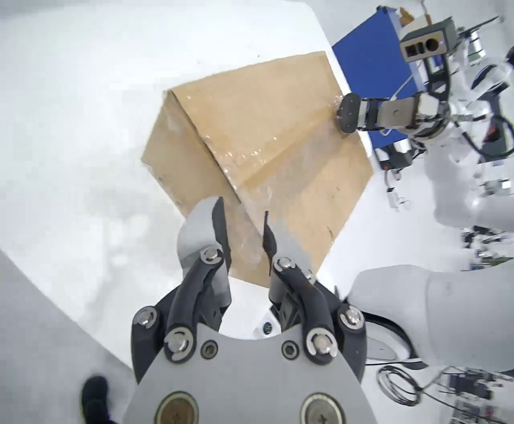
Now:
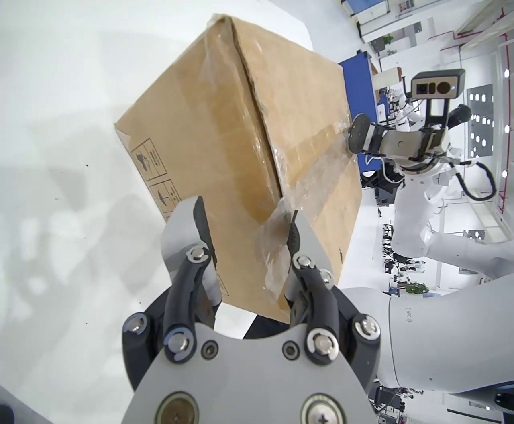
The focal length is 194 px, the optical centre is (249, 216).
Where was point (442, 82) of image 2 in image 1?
[428, 39]
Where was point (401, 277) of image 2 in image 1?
[486, 251]
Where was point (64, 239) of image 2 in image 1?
[121, 241]
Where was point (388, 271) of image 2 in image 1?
[468, 246]
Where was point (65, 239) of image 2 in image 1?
[122, 241]
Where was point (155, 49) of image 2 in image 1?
[159, 93]
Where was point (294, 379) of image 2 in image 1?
on the gripper
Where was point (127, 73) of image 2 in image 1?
[143, 119]
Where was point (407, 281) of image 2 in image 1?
[493, 255]
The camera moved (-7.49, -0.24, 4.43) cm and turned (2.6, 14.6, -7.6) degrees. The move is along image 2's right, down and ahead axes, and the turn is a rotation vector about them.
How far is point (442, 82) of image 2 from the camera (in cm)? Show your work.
Same point in image 1: (428, 39)
Lens distortion: too large to triangulate
Depth by eye ≈ 24.8 cm
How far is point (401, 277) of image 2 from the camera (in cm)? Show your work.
Same point in image 1: (486, 251)
Lens distortion: too large to triangulate
Depth by eye ≈ 739.7 cm
